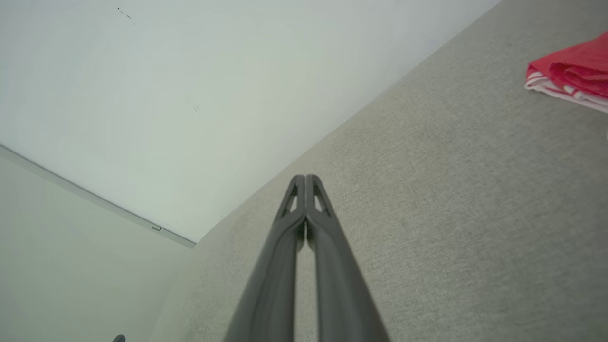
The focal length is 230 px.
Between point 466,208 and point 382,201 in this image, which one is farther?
point 382,201

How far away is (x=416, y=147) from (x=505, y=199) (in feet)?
0.358

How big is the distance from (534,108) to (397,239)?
166mm

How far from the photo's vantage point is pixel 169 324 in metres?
0.504

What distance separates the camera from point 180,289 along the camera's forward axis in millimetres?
591

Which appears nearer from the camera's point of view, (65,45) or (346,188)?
(346,188)

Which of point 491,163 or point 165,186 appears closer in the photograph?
point 491,163

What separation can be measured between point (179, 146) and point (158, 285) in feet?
2.222

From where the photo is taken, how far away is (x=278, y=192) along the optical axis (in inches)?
19.08

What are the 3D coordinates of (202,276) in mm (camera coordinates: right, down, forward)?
(-228, 246, 520)

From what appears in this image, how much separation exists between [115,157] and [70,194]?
349mm

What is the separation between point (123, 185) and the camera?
2.955 ft

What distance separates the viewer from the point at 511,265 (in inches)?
5.85

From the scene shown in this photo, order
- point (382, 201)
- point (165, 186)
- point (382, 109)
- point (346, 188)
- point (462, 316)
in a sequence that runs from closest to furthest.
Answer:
point (462, 316) → point (382, 201) → point (346, 188) → point (382, 109) → point (165, 186)

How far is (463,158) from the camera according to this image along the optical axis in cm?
21.5

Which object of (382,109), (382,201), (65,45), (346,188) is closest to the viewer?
(382,201)

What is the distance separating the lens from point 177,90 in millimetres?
644

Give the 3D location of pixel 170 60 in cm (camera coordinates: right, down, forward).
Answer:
(-34.4, -28.0, 59.5)

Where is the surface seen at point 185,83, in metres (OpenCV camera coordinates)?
(-0.319, -0.232, 0.629)

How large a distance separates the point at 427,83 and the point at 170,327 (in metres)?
0.680

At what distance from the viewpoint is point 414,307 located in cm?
17.6

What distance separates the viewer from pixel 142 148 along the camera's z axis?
0.778 metres

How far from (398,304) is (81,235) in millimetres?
1204
